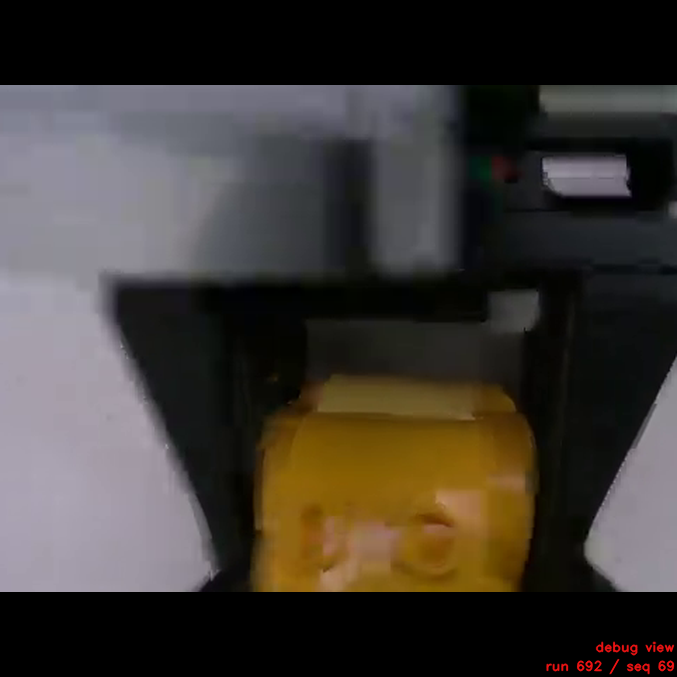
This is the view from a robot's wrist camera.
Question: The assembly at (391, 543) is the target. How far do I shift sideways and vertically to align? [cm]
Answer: 0.2 centimeters left and 1.3 centimeters up

